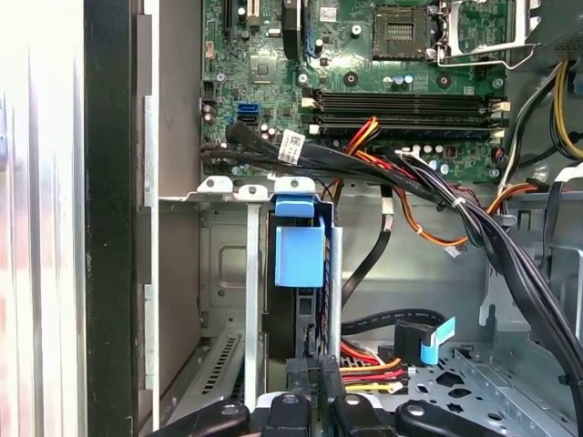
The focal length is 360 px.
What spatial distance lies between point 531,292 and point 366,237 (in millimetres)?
139

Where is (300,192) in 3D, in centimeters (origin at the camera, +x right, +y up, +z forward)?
(0.4, 1.3, 15.4)

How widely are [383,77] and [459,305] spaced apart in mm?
205

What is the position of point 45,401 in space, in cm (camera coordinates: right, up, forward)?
(-22.4, -16.4, 32.7)

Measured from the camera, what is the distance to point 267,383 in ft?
0.540

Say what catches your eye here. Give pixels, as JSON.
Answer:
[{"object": "black plug", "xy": [413, 340]}]

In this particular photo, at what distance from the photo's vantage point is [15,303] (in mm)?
322

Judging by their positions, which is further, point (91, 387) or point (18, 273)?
point (18, 273)

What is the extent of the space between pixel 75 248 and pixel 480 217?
0.326 meters

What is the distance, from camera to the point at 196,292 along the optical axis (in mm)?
295

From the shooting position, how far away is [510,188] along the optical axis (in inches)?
10.55

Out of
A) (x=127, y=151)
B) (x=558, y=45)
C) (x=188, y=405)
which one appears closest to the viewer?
(x=127, y=151)

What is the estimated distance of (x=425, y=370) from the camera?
283mm

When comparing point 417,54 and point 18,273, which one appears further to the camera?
point 18,273

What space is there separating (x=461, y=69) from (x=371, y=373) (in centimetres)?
24.9

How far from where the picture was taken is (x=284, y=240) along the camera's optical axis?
0.156m

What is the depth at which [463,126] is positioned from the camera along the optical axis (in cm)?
28.4

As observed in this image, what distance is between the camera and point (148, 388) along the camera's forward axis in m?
0.150
